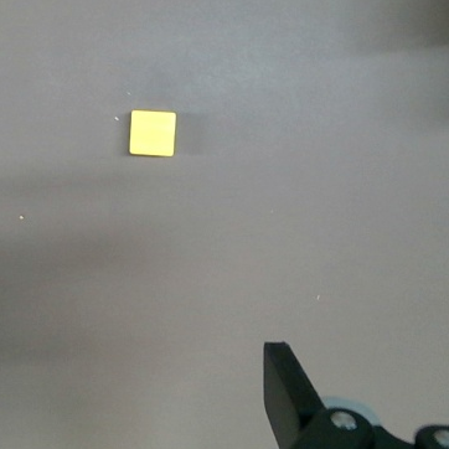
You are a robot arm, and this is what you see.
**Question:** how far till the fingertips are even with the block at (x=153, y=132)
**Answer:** 387 mm

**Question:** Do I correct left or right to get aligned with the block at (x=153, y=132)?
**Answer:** right

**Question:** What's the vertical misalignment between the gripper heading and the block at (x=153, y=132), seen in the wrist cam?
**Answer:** 67 mm up

